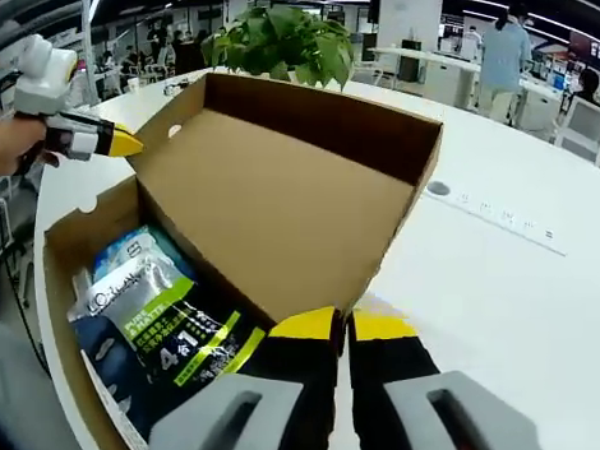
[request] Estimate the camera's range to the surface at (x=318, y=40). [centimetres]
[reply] 47.7 centimetres
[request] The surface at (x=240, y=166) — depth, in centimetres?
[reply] 23.1 centimetres
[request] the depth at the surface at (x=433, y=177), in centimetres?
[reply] 42.2 centimetres
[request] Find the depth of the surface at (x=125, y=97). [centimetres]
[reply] 110.7 centimetres
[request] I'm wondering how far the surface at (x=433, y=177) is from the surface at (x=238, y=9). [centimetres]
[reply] 697.5 centimetres
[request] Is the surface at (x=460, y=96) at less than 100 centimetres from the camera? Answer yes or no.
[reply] no
